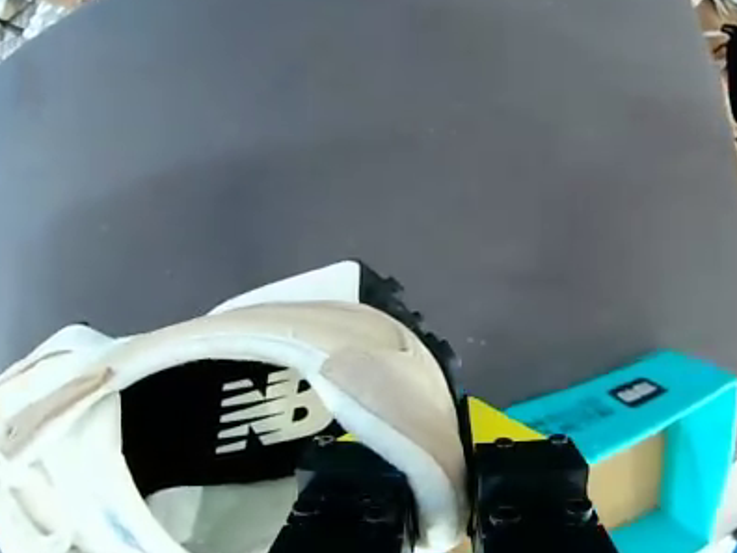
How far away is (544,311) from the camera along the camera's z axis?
0.406m

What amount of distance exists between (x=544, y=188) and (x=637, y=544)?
0.540m

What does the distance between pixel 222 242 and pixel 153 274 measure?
0.097 metres

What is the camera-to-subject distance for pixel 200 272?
1.314 ft

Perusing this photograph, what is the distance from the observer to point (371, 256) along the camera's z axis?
0.399 meters

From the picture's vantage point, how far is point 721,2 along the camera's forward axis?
0.942m

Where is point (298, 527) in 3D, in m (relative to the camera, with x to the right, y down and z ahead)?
(-0.017, 0.053, 0.071)

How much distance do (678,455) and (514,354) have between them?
319mm

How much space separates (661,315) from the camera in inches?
16.05

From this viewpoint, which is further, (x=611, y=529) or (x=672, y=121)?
(x=611, y=529)

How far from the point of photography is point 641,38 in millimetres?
370

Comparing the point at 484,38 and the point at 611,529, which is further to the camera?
the point at 611,529

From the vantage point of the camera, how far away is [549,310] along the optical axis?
0.405 metres

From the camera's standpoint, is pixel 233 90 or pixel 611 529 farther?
pixel 611 529

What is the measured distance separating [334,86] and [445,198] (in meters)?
0.170

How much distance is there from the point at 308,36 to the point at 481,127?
22.1 centimetres

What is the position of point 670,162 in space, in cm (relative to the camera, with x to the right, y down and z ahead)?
(39.1, -14.7, 38.8)

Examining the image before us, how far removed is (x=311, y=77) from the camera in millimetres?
382

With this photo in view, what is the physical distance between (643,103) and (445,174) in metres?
0.294

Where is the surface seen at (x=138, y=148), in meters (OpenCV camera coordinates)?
(-0.276, -0.140, 0.387)

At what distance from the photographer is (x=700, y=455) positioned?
0.340 m
